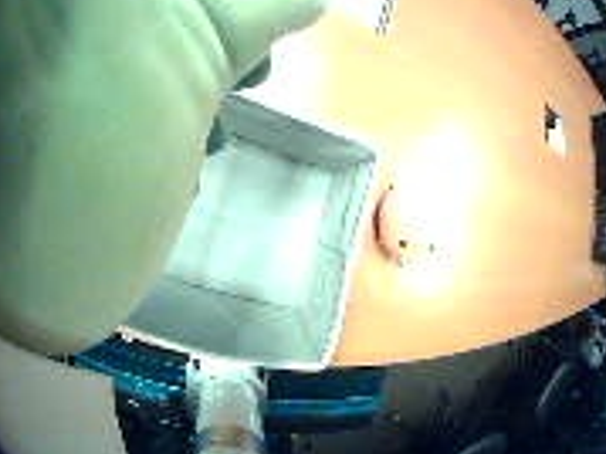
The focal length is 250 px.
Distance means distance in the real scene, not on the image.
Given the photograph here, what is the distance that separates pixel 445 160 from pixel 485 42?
1.417 feet

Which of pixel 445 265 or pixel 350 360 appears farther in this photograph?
pixel 445 265

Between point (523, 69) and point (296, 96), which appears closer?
point (296, 96)

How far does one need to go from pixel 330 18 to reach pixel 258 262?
0.451m

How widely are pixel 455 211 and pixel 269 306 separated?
0.395 meters

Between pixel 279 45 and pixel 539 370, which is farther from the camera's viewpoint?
pixel 539 370

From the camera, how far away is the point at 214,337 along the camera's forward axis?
0.248 meters

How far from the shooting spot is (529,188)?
51.0cm

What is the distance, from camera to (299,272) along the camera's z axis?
398 millimetres

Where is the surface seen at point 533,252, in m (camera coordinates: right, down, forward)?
(0.637, 0.103, 0.526)

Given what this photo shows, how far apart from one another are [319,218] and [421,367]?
1451 mm

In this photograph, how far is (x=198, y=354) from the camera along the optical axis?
217 mm

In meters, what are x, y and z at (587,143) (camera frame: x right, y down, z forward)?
(1.267, -0.332, 0.619)

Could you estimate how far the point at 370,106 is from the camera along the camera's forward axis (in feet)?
1.331

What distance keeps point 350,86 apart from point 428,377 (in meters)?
1.687

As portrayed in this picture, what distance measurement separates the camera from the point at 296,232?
39.3 cm

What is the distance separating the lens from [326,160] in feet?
1.092

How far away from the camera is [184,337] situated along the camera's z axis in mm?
229

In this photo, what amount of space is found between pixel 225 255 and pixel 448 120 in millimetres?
497

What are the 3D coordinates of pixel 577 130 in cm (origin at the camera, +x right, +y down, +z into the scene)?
(112.6, -36.9, 58.8)

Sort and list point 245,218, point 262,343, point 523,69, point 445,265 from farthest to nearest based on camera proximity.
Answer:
1. point 523,69
2. point 445,265
3. point 245,218
4. point 262,343

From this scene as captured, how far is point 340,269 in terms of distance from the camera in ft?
0.855

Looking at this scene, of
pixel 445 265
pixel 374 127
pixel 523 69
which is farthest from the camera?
pixel 523 69
